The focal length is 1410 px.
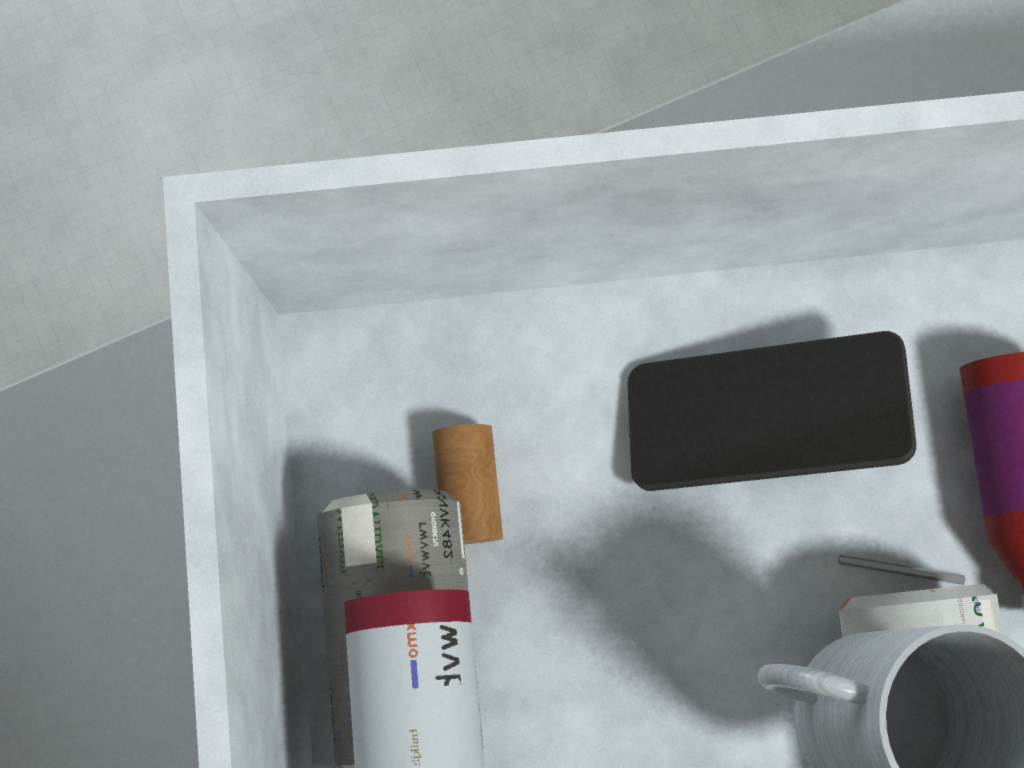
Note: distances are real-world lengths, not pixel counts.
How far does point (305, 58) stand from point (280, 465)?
979mm

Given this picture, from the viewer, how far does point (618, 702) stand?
2.573 feet

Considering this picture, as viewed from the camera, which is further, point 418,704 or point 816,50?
point 816,50

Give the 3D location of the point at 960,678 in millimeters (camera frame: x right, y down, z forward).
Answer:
(216, 142, 678)

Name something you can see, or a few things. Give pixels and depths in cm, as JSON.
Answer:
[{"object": "phone", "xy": [771, 412], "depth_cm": 77.3}, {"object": "cylinder", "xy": [470, 478], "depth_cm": 77.3}]

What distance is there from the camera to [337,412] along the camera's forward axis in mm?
814

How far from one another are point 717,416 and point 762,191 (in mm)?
151

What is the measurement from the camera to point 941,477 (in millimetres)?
806

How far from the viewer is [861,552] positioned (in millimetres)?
798

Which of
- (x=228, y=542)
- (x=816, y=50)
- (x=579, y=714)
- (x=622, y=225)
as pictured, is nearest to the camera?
(x=228, y=542)

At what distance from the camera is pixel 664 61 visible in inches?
64.78

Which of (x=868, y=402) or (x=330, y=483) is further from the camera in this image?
(x=330, y=483)

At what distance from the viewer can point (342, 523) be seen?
71.9 cm

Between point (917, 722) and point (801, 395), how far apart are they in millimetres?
182

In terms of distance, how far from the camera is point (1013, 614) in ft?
2.597

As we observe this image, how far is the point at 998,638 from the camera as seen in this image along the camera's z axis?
60.9 cm

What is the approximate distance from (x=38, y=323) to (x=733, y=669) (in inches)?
42.00

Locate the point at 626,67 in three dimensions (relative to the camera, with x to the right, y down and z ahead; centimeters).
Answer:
(13.4, -36.9, 164.4)
